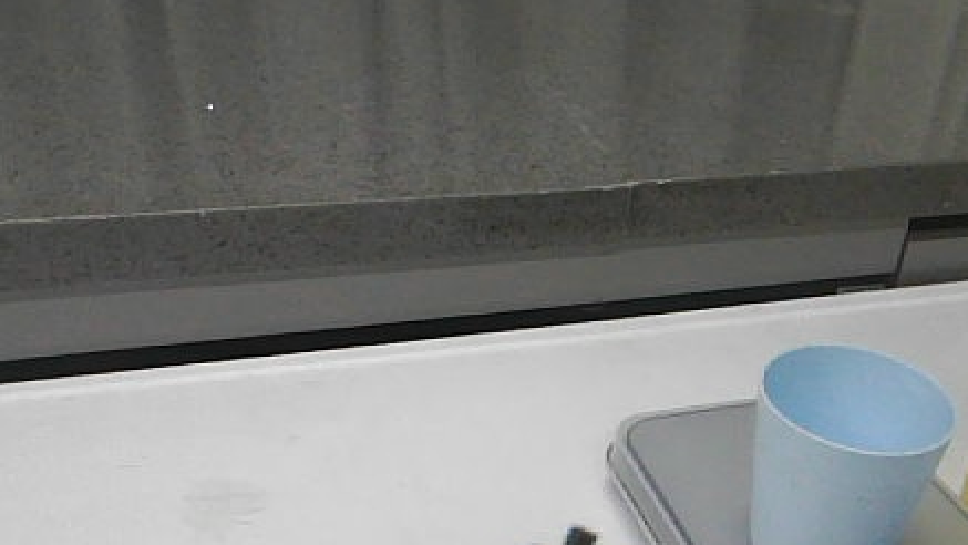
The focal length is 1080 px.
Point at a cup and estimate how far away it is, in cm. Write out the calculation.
Position in the image: (845, 461)
Edges: (753, 461), (933, 479)
Size in the image = sqrt((933 - 753)^2 + (479 - 461)^2) = 181 px
Real size ≈ 6.9 cm
Depth = focal length * real size / size in the image = 1080 * 6.9 / 181 = 41.2 cm
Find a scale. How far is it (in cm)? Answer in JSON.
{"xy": [681, 488], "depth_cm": 50.6}
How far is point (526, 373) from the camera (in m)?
0.65
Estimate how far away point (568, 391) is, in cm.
63.5
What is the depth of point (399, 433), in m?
0.59
